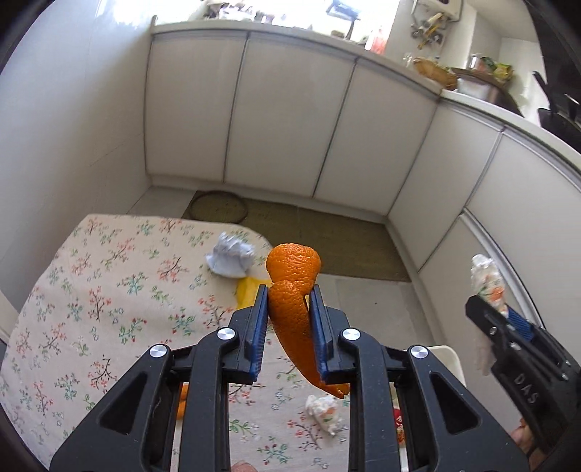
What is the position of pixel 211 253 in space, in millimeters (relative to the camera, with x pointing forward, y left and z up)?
(389, 142, -29)

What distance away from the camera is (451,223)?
62.5 centimetres

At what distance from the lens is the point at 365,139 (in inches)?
31.99

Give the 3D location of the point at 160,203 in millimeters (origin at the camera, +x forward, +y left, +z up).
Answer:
(868, 575, 149)

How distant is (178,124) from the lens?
0.74 m

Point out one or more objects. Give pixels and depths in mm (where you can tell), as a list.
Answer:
- long orange peel (292, 287): 109 mm
- floral tablecloth (91, 291)

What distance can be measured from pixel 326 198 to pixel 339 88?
19.33 inches

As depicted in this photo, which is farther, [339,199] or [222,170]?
[339,199]

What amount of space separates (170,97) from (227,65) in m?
0.26

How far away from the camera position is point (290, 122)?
2.527 feet

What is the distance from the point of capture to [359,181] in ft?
3.09

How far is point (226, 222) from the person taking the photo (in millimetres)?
869

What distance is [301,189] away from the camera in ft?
3.19

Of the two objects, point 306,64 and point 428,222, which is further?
point 428,222

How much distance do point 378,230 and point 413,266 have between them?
300mm

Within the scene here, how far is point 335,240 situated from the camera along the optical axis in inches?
37.04

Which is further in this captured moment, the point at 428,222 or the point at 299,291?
the point at 428,222

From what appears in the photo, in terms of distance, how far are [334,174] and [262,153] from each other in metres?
0.31
